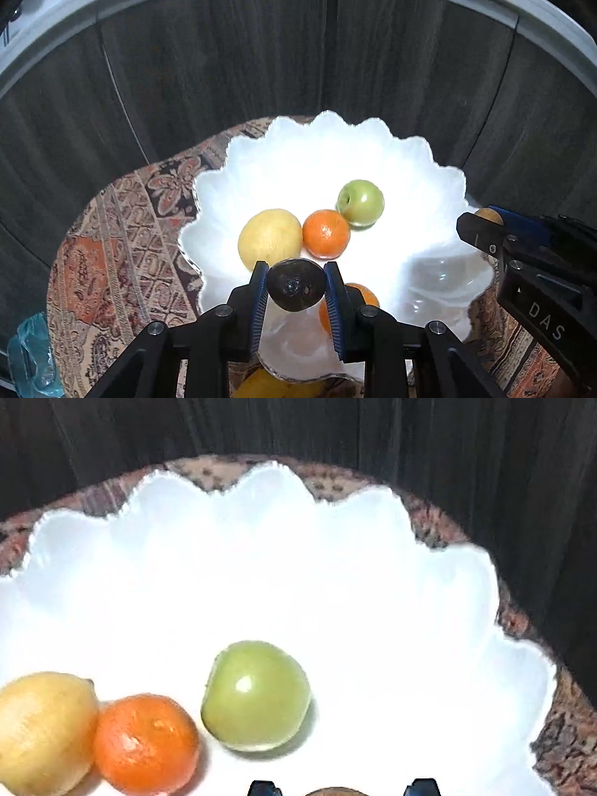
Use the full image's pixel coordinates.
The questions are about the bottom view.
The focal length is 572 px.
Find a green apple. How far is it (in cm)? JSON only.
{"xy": [256, 694], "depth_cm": 22.7}
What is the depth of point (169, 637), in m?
0.293
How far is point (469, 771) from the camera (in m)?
0.215
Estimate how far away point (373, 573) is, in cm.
27.8
